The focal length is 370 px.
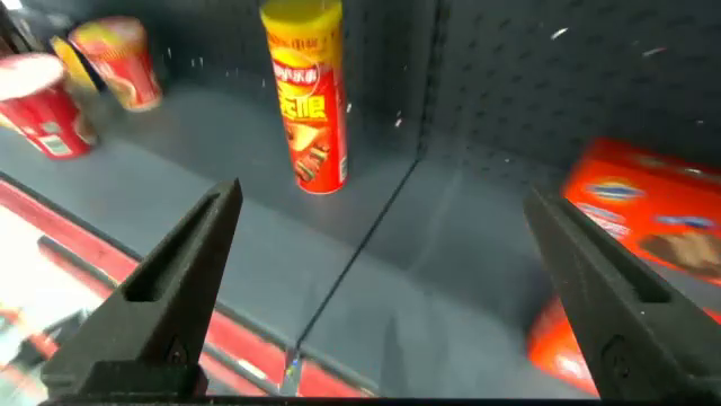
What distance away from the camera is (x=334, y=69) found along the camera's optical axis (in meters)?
0.350

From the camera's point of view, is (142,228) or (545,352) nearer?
(545,352)

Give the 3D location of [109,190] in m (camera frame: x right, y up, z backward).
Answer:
(-0.316, 0.012, -0.466)

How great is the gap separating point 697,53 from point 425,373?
34.8 centimetres

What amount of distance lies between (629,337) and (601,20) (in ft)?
1.096

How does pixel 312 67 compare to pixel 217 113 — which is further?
pixel 217 113

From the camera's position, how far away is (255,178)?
477mm

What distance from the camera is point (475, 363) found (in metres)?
0.329

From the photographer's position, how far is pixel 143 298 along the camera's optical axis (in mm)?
81

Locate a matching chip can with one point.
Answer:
(308, 96)

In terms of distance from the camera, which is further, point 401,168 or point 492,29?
point 401,168

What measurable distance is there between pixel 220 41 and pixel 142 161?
0.205 m

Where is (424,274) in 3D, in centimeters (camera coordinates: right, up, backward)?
(6.8, -7.8, -38.8)

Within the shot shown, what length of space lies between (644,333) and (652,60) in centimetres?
34.6

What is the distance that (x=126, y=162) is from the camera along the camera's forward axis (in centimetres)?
49.9

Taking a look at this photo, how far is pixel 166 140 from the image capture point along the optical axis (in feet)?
1.739

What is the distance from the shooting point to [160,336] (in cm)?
7.1

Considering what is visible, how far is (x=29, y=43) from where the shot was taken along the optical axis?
1.987 ft
